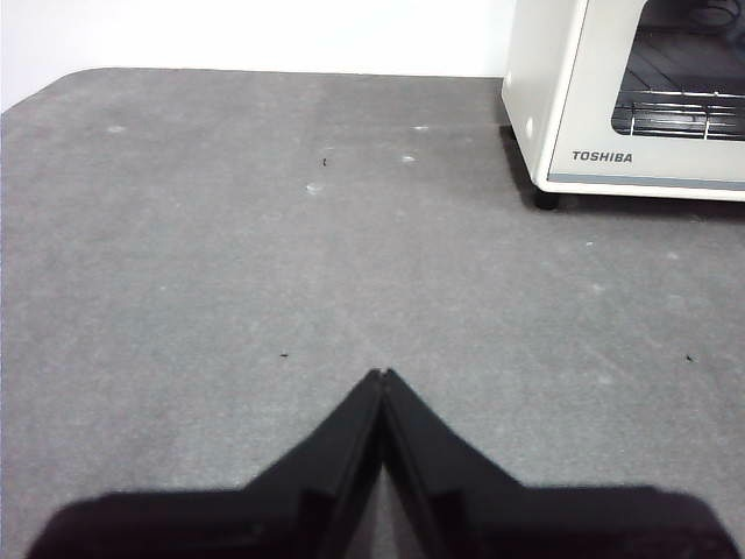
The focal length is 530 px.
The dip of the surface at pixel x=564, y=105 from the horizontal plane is 89°.
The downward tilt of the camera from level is 37°.
